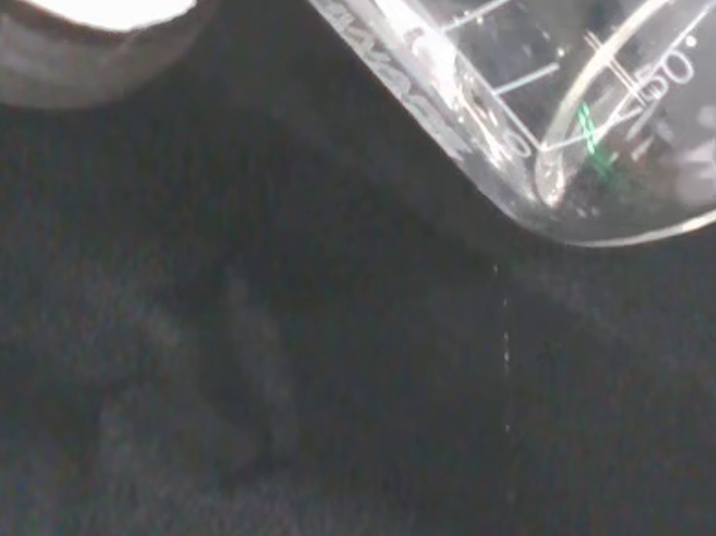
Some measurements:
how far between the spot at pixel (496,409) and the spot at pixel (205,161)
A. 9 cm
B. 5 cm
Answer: A
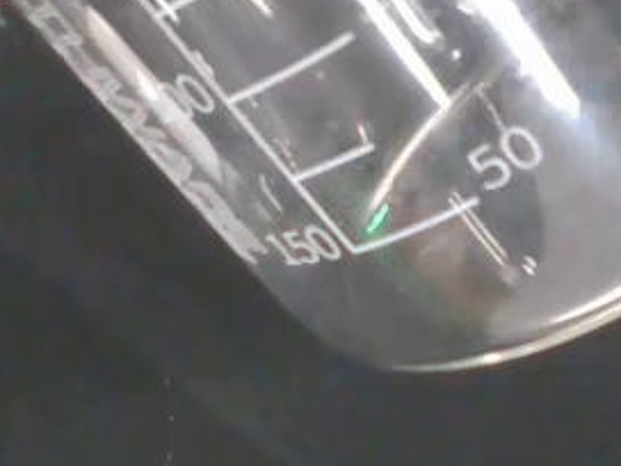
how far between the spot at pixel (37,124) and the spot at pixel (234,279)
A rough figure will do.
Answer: 5 cm
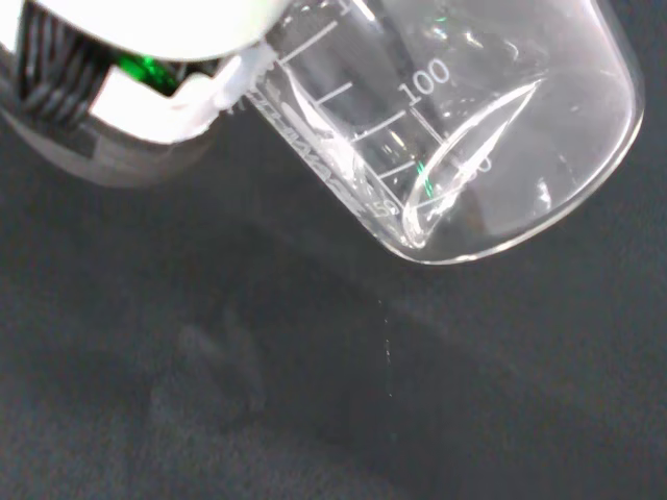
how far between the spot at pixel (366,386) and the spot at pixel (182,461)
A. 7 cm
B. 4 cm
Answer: A
